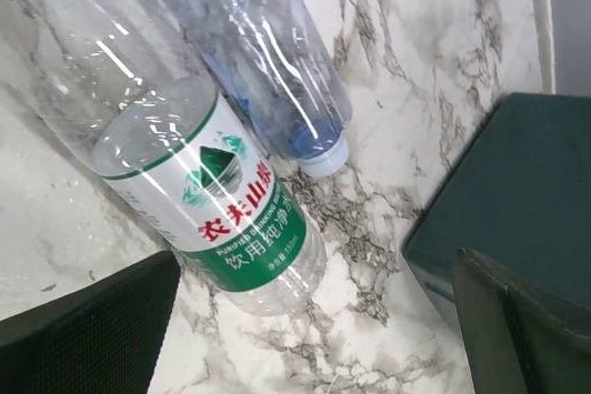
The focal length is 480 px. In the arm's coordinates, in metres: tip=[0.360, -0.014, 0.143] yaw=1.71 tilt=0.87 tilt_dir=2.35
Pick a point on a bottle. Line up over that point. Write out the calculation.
Bottle: at (130, 104)
Going straight down, the gripper lands at: (192, 192)
Error right in the image ≈ 0.002 m
Error up in the image ≈ 0.028 m
Image right, in the arm's axes = (cos(yaw), sin(yaw)) = (cos(1.71), sin(1.71)) = (-0.139, 0.990)
Image up, in the arm's axes = (-sin(yaw), cos(yaw)) = (-0.990, -0.139)
Move = error right · image right + error up · image up = 0.002 · (-0.139, 0.990) + 0.028 · (-0.990, -0.139) = (-0.028, -0.002) m
Target = tip + move = (0.360, -0.014) + (-0.028, -0.002) = (0.332, -0.016) m
Distance to move = √((-0.028)² + (-0.002)²) = 0.028 m
Already lined up (within 0.02 m)? 0.028 ≥ 0.02, so no
